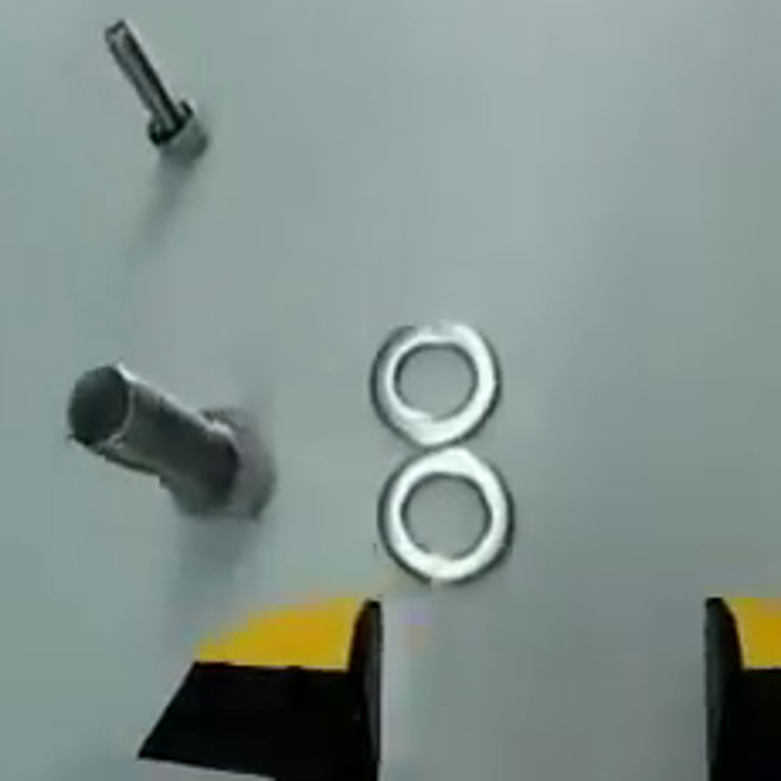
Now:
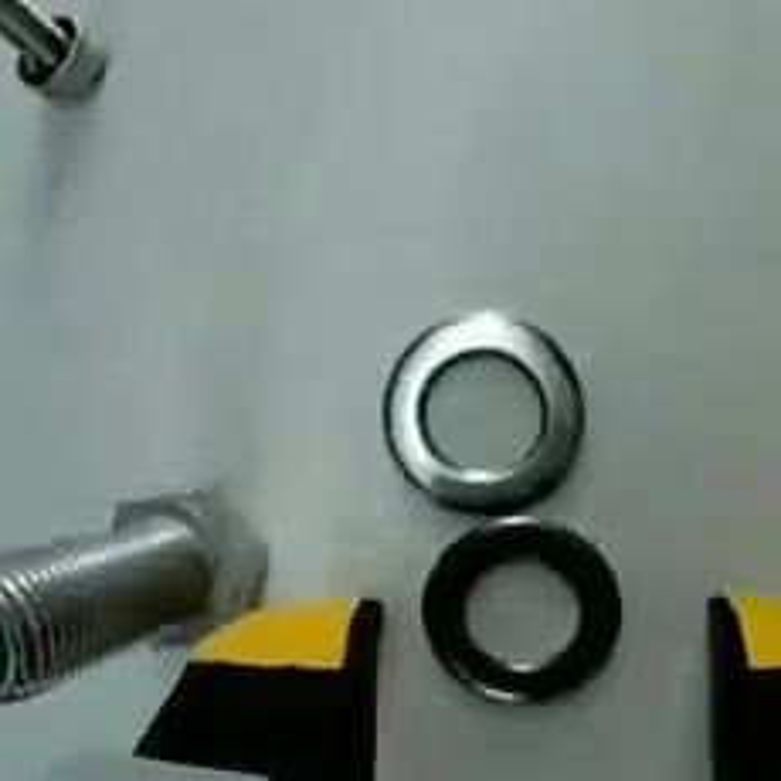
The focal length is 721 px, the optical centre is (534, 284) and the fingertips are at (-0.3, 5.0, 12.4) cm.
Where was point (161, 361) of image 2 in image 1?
[222, 335]
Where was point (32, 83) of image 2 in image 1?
[155, 141]
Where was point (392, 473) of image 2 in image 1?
[370, 417]
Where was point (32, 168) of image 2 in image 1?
[140, 205]
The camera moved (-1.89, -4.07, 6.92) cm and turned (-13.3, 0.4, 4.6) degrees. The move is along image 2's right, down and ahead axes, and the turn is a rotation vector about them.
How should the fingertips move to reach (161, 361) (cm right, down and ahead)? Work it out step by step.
Match in image 1: (222, 335)
Lens distortion: significant, but it mostly cancels in the depth
Without the rotation = (222, 335) rotated by (13.3, -0.4, -4.6) degrees = (212, 192)
Parallax in y = 192 − 361 = -169 px
Pixels from centre = 192 − 284 = -92 px
Depth = (focal length × move down − pixels from centre × move ahead) ÷ parallax = (721 × (-4.07) − (-92) × 6.92) ÷ (-169) = (-2934.47 − (-636.64)) ÷ (-169) = -2297.83 ÷ (-169) = 13.6 cm
Right of the camera ≈ -7.8 cm
Down from the camera ≈ 1.6 cm
Offset = (right, down, depth) − fingertips = (-7.8, 1.6, 13.6) − (-0.3, 5.0, 12.4) = (-7.5, -3.4, 1.2) cm
Between the fingers? no
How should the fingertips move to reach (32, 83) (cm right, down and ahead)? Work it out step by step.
Match in image 1: (155, 141)
Lens distortion: too large to triangulate
Estimated depth ≈ 13.3 cm
Right of the camera ≈ -11.7 cm
Down from the camera ≈ -4.7 cm
Offset = (right, down, depth) − fingertips = (-11.7, -4.7, 13.3) − (-0.3, 5.0, 12.4) = (-11.4, -9.7, 0.9) cm
Between the fingers? no
